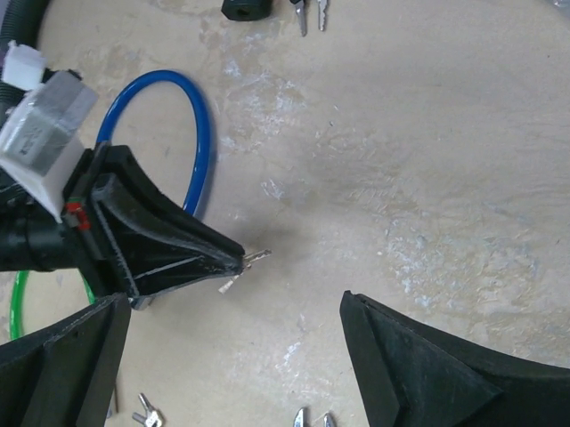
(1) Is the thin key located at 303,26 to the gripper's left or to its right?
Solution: right
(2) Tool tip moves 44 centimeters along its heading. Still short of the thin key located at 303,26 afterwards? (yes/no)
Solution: no
